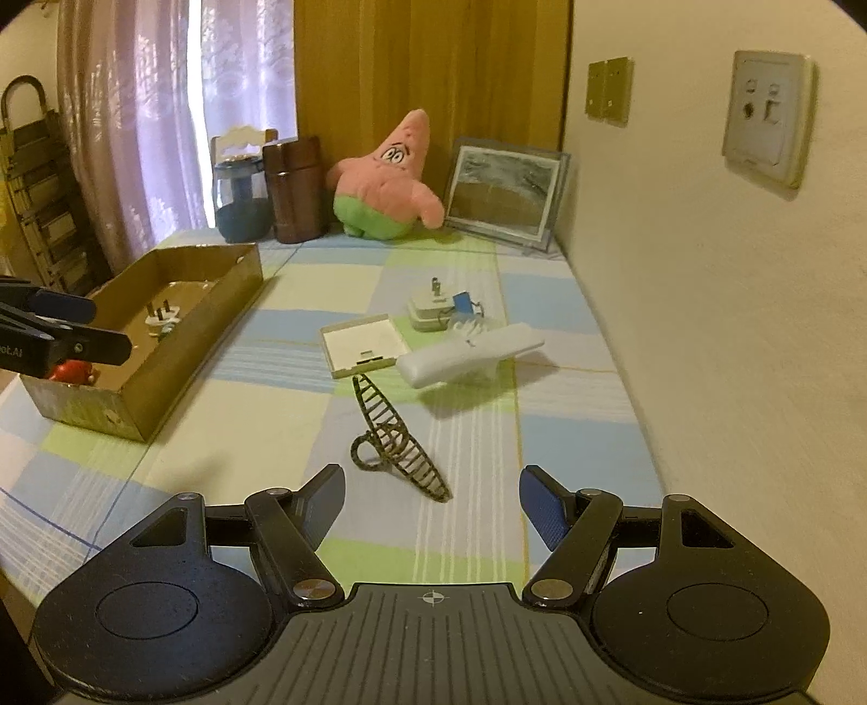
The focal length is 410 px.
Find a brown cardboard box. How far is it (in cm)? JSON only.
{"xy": [228, 293], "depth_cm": 46.1}
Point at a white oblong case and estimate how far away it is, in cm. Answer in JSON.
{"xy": [469, 354], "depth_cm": 34.6}
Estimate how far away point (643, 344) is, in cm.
35.3
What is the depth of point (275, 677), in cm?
3.7
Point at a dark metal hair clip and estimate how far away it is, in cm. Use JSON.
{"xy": [399, 440], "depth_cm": 32.2}
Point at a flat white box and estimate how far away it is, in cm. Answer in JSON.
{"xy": [362, 347], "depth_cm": 42.7}
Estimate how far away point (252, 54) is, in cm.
111.3
